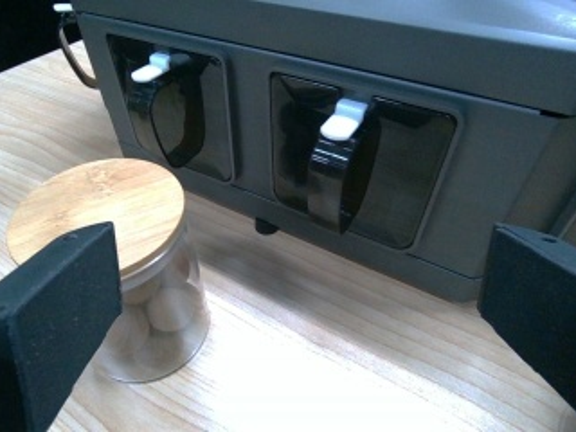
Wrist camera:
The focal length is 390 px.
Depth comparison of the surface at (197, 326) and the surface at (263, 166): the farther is the surface at (263, 166).
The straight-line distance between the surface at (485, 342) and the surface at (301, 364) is 77 mm.
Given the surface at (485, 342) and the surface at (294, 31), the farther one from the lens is the surface at (485, 342).
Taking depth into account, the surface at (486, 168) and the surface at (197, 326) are 120 mm apart.
